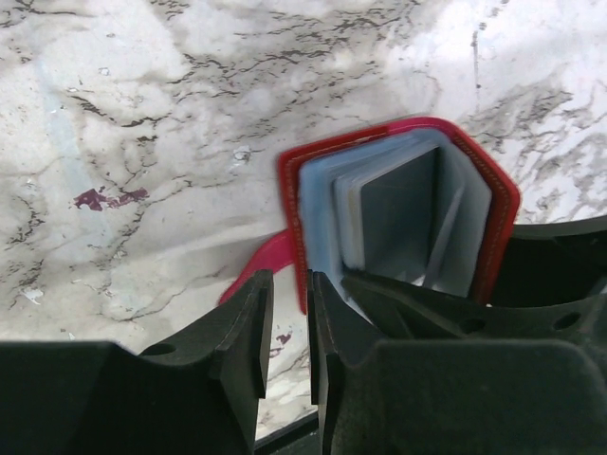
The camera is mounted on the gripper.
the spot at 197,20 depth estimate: 12.8 cm
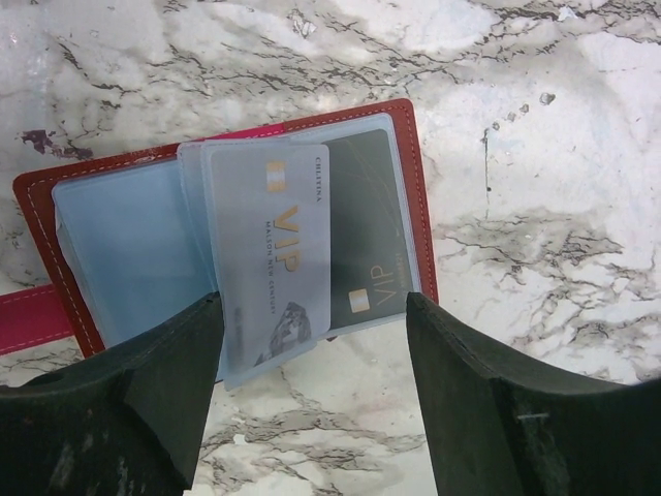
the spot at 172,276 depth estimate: 16.0 cm
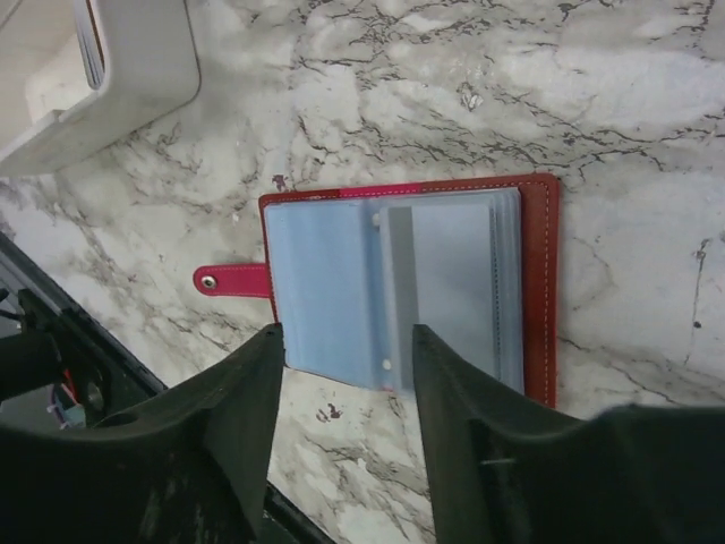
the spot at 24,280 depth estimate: 50.6 cm
